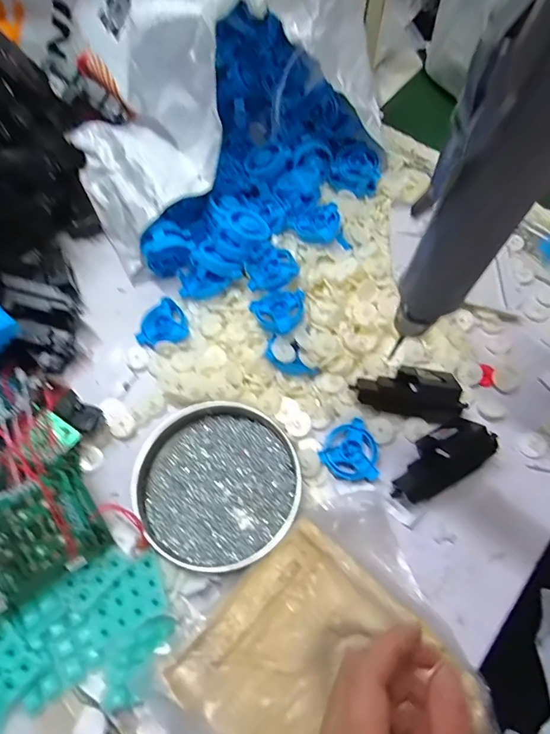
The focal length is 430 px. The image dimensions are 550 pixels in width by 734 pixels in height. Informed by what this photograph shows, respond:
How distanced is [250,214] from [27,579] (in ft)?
1.247

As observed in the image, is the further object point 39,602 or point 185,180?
point 185,180

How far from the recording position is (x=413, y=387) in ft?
1.284

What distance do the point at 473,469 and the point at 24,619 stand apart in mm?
371

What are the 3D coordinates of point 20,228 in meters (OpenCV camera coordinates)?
(-0.272, -0.148, 0.456)

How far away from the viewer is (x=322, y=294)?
1.405 ft

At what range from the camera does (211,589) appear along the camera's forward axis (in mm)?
340

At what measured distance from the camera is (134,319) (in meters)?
0.456

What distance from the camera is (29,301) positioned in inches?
16.31

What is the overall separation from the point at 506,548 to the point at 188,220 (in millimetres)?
446

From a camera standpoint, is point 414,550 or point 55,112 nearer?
point 414,550

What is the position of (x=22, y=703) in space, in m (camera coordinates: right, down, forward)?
(-0.171, 0.228, 0.289)

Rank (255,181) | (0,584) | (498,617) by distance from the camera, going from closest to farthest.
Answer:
(0,584), (498,617), (255,181)

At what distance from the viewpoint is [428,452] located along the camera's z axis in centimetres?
37.2

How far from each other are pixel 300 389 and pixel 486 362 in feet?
0.647

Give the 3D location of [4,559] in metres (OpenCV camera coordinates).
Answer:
(-0.191, 0.135, 0.301)

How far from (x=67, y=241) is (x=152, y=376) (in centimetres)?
21.3

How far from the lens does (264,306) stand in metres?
0.421

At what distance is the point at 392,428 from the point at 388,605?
0.149m

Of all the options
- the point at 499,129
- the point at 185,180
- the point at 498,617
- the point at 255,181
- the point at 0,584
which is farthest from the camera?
the point at 255,181

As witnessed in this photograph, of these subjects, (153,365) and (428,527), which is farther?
(153,365)

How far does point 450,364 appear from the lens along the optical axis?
0.416 metres

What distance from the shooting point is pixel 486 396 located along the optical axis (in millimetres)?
412
